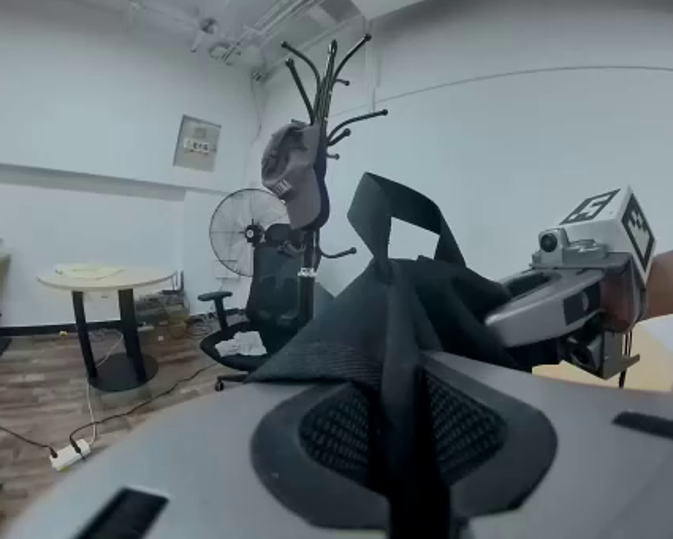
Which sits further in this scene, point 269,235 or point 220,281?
point 220,281

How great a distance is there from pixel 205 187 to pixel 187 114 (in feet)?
2.837

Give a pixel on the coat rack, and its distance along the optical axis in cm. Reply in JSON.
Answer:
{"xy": [319, 116], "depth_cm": 64.4}

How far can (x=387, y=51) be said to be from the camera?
1.423m

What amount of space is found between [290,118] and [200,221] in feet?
5.136

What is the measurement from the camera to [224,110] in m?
2.521

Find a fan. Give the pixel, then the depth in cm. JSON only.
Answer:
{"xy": [247, 233], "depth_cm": 220.4}

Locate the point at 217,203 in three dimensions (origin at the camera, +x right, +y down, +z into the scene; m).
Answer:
(-1.466, -0.749, 2.791)

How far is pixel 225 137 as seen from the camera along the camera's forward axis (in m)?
2.641

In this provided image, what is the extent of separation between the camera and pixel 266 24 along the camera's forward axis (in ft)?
5.738

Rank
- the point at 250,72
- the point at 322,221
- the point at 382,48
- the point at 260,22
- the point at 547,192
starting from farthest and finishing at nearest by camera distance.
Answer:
1. the point at 250,72
2. the point at 260,22
3. the point at 382,48
4. the point at 547,192
5. the point at 322,221

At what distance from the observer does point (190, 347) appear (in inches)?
84.30

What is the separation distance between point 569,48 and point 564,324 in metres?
1.720

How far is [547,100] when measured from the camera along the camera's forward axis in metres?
0.762

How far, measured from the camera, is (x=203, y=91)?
2274mm

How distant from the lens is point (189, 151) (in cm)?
239.1

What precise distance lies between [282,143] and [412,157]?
3.698 ft

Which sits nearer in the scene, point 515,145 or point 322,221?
point 322,221

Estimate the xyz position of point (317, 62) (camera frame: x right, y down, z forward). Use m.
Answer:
(-0.308, -2.157, 2.000)
